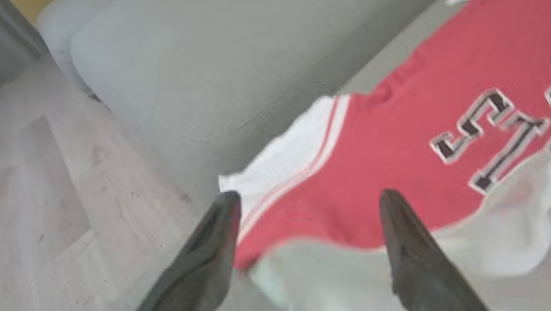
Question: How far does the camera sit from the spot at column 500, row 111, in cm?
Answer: About 22.8cm from the camera.

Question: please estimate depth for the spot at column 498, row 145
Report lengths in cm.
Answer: Depth: 20.8cm.

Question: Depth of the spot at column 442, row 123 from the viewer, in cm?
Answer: Roughly 24.5cm.

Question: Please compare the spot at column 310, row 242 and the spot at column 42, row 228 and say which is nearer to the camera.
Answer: Pretty sure it's the spot at column 310, row 242.

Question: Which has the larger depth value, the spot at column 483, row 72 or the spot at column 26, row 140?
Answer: I think the spot at column 26, row 140.

